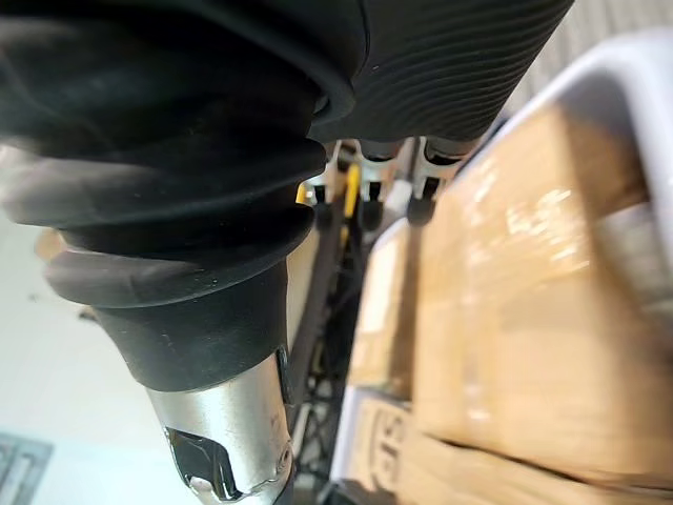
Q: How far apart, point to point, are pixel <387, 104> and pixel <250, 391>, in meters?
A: 0.080 m
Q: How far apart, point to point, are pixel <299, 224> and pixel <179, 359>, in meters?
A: 0.040 m
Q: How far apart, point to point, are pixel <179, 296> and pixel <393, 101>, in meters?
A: 0.066 m
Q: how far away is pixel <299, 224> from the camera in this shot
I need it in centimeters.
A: 7.1 cm
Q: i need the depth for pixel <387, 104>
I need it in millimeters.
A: 79 mm
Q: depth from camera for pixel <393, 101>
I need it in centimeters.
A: 7.8 cm
